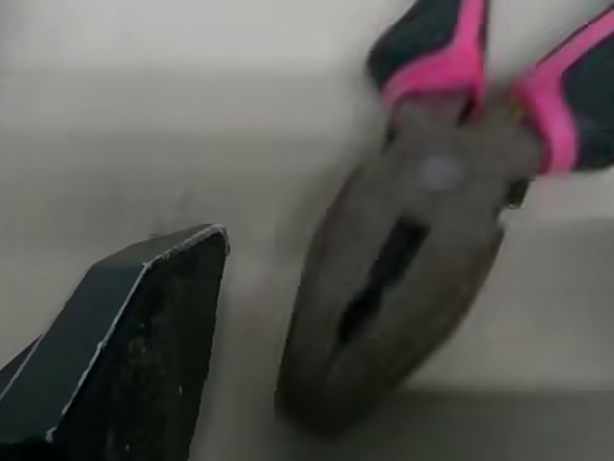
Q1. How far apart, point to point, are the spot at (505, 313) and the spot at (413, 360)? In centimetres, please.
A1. 1.8 centimetres

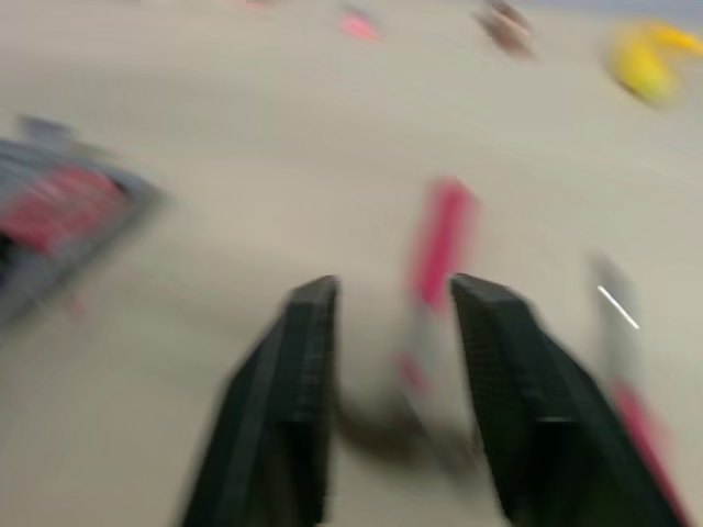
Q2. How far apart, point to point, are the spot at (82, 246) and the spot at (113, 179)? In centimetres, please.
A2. 5.6 centimetres

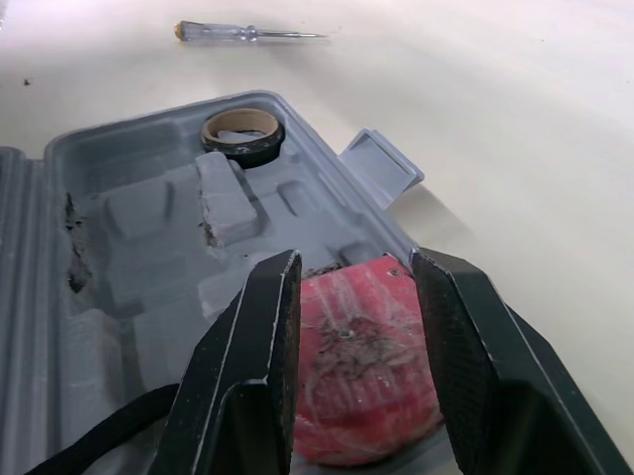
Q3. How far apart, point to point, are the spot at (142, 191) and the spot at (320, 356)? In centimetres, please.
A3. 12.0 centimetres

